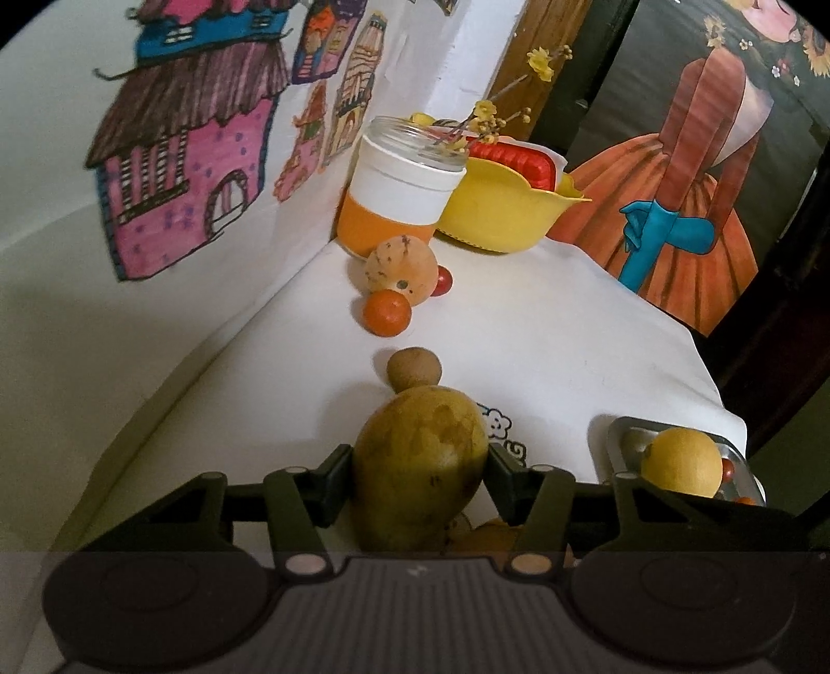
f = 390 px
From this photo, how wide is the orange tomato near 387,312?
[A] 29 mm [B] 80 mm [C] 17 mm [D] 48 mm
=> [A]
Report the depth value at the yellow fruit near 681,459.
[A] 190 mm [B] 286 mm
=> [A]
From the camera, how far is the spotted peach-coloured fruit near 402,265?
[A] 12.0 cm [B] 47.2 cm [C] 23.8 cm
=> [C]
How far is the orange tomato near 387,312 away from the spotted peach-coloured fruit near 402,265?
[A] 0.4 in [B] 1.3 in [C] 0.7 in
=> [B]
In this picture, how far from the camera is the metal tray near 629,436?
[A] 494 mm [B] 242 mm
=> [B]
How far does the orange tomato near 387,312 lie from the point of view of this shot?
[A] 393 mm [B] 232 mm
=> [B]
